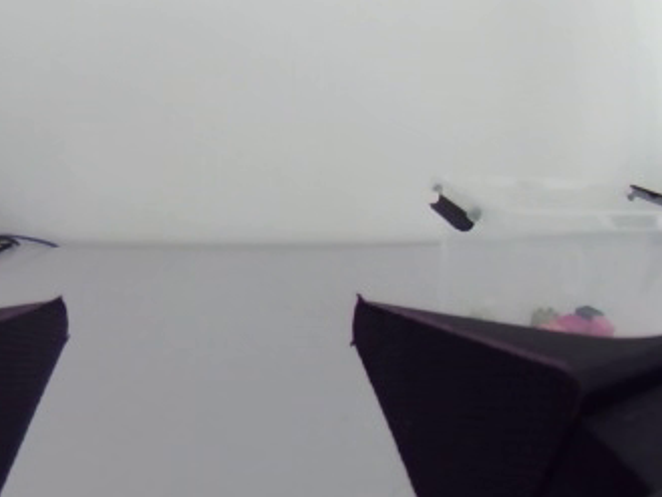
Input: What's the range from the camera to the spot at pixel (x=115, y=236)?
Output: It's about 74.4 cm away.
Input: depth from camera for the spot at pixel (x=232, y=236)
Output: About 79.1 cm.
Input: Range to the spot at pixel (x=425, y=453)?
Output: 8.4 cm from the camera.
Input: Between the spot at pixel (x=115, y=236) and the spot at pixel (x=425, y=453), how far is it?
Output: I'd say 77.4 cm.
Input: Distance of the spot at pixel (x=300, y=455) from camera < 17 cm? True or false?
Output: false
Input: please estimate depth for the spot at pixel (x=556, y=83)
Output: Its depth is about 84.3 cm.
